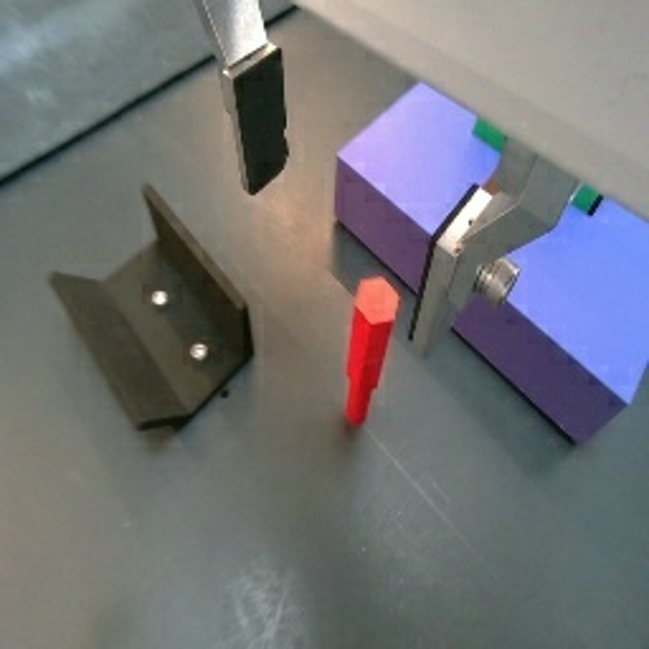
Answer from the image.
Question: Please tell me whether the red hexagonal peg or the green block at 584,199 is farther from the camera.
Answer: The green block

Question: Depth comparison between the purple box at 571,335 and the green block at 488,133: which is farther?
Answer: The green block

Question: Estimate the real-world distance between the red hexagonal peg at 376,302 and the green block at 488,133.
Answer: Approximately 7.8in

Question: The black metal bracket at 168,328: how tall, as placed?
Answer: Approximately 1.9in

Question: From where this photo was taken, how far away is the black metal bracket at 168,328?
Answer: Approximately 11.6in

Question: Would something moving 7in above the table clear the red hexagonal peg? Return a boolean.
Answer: True

